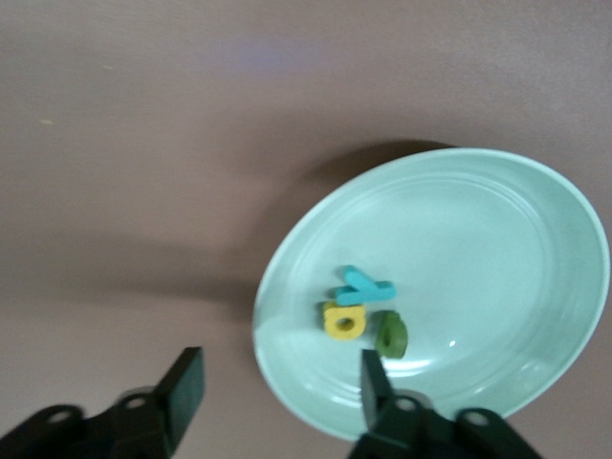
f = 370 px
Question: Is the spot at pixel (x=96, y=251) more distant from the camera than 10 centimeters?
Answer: Yep.

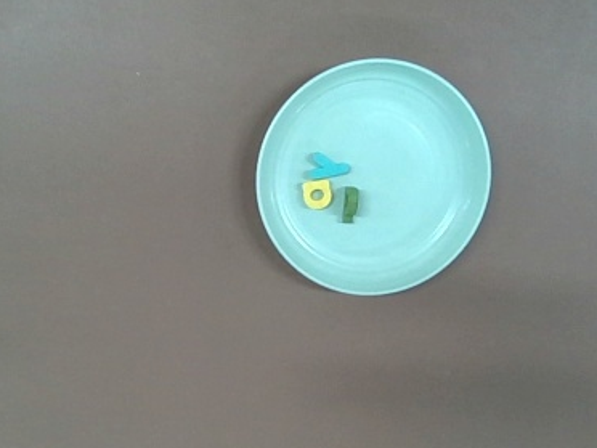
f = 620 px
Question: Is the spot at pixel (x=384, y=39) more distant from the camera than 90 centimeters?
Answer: Nope.

